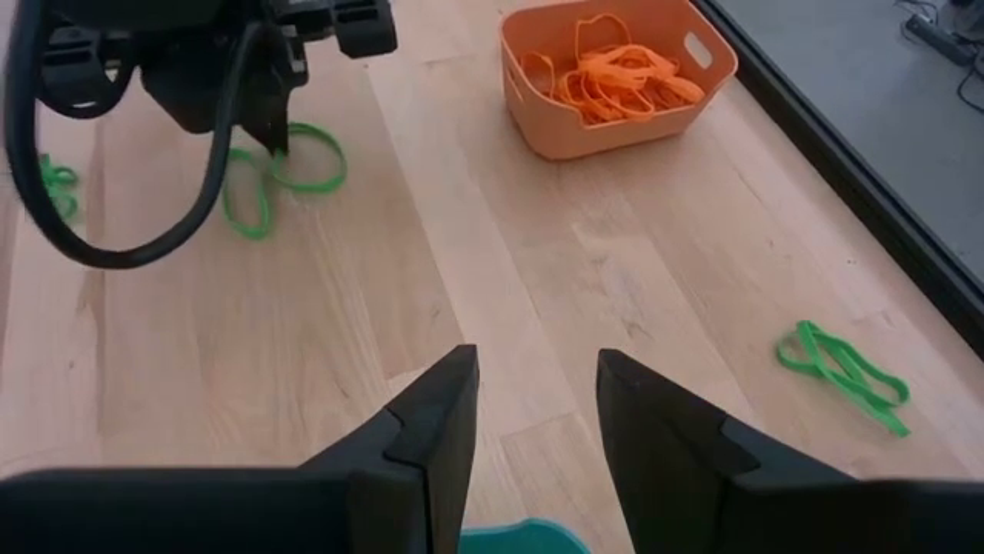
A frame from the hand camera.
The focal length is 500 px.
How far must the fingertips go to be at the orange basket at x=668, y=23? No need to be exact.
14 inches
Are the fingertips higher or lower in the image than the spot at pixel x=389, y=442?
higher
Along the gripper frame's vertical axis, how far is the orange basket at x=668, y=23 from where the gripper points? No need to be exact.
up 4 inches
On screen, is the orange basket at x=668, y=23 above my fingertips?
yes
